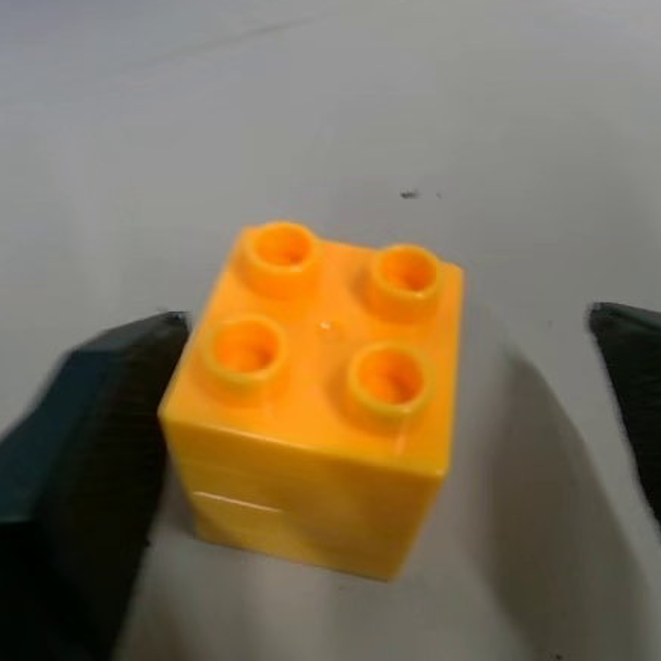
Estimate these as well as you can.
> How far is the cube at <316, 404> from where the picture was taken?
approximately 2.8 in
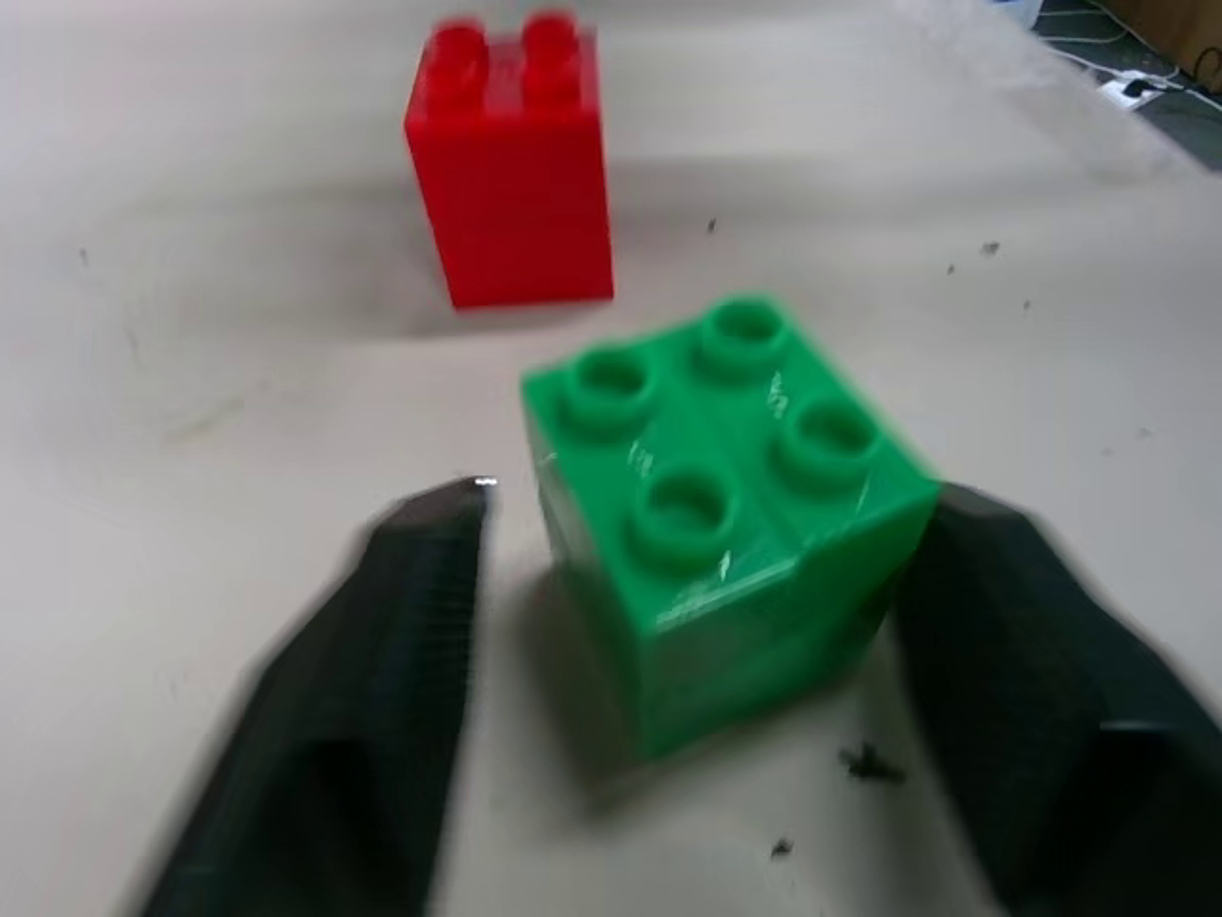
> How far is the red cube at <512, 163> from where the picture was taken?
approximately 4.8 in
